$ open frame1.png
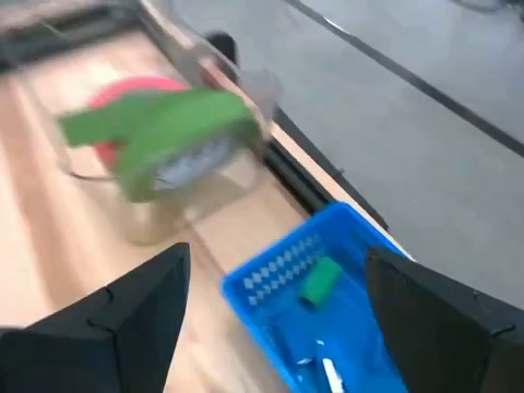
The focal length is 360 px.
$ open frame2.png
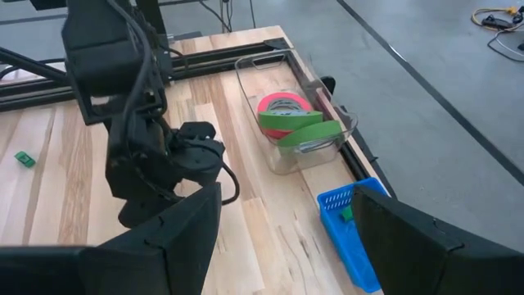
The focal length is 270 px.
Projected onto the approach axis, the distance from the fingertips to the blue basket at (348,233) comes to 10.8 inches.
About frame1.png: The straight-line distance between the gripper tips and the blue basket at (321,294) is 6.4 inches.
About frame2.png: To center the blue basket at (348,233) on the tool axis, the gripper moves 5.3 inches right and 9.4 inches down.
